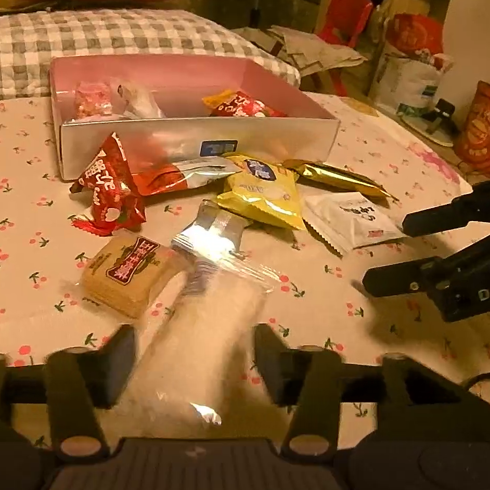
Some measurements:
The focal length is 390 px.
Q: To drag the brown biscuit toward the centre of the photo, which way should it be pulled, left or right?
(A) right (B) left
A: (A) right
Q: Which side edge, right or left, could the red packet located at 109,191 reach only after the longer sideways trip?
(A) left (B) right
A: (B) right
Q: If I tell you to grab whichever is farther left in the image, which do you take, the brown biscuit or the yellow packet located at 262,196?
(A) the yellow packet (B) the brown biscuit
A: (B) the brown biscuit
Q: Copying the photo's arrangement of the white packet located at 351,219 and the yellow packet located at 262,196 onto a shelf, which side would the white packet located at 351,219 occupy, right or left?
(A) right (B) left
A: (A) right
Q: Between saying the checked cushion located at 93,45 is on the photo's right and saying it is on the photo's left, which is the mistake, the first or the second?
(A) the second (B) the first
A: (B) the first
